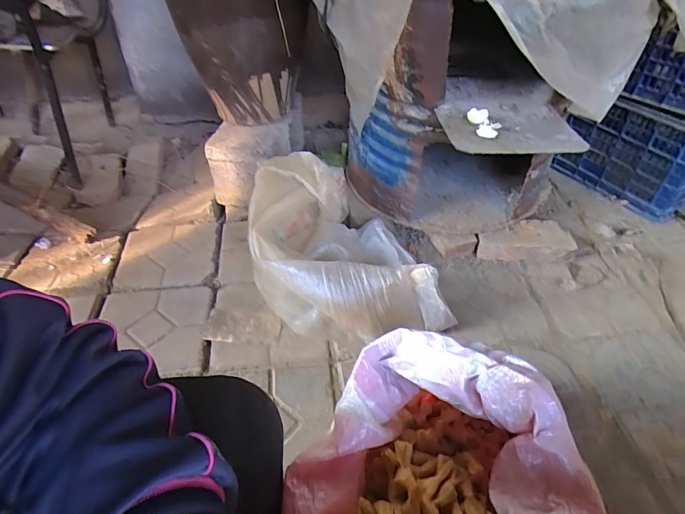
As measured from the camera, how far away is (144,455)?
0.239 metres

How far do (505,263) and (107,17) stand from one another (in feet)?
4.456

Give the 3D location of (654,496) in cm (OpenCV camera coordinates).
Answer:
(50.6, 38.8, 70.7)

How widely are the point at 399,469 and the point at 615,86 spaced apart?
0.736 meters

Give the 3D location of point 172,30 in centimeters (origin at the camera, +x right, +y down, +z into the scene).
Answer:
(-51.2, -68.2, 131.3)

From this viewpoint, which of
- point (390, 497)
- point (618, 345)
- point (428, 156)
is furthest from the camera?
point (428, 156)

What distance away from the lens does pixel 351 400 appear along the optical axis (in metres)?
0.521

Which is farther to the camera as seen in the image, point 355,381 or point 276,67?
point 276,67

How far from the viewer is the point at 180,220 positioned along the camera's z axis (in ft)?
3.984

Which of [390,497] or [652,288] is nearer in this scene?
[390,497]

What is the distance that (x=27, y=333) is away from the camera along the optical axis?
26.5 cm

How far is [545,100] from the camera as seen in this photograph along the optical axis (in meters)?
0.880

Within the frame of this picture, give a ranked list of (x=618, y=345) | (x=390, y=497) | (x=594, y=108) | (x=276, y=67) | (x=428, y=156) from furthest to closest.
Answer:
(x=428, y=156), (x=276, y=67), (x=618, y=345), (x=594, y=108), (x=390, y=497)

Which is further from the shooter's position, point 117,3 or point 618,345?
point 117,3

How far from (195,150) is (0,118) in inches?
26.90

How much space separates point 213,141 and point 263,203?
0.263 m

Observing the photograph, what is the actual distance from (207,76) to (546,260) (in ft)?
3.134

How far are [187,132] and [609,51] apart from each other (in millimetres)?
1324

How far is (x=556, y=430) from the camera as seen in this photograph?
46.5 centimetres

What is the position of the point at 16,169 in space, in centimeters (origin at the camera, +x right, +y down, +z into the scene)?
(-100.0, -26.8, 133.6)

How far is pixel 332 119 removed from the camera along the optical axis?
5.440 ft

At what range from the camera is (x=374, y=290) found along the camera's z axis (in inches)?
33.99

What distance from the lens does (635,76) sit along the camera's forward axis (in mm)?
1101
